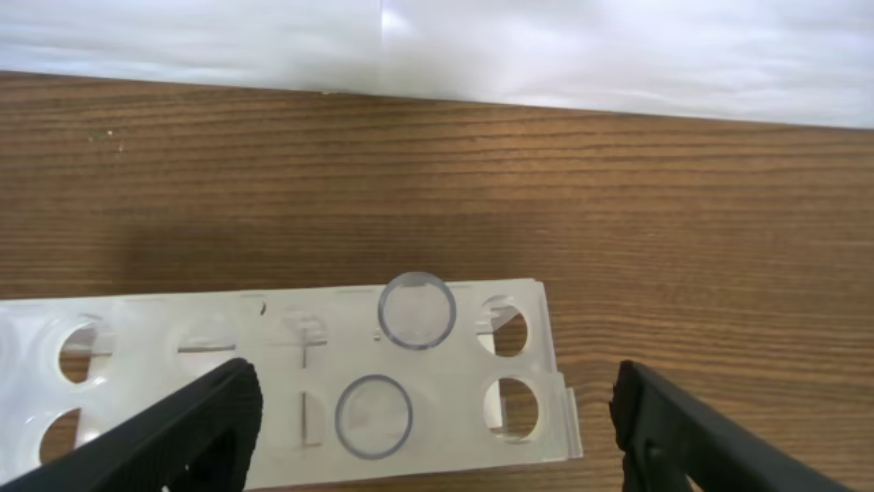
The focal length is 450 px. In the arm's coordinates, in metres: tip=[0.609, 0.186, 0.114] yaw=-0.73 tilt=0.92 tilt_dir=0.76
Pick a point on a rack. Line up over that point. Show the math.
Rack: pixel (150, 317)
Going straight down, the gripper lands at: (423, 402)
Offset right in the image ≈ -0.080 m
Offset up in the image ≈ 0.019 m
Image right, in the arm's axes = (cos(yaw), sin(yaw)) = (cos(-0.73), sin(-0.73)) = (0.745, -0.667)
Image up, in the arm's axes = (-sin(yaw), cos(yaw)) = (0.667, 0.745)
Move = offset right × image right + offset up × image up = -0.080 × (0.745, -0.667) + 0.019 × (0.667, 0.745) = (-0.047, 0.068) m
Goal = tip + move = (0.609, 0.186) + (-0.047, 0.068) = (0.562, 0.254) m
Length of the move = √((-0.047)² + 0.068²) = 0.083 m
Already lined up (within 0.02 m)? 0.083 ≥ 0.02, so no
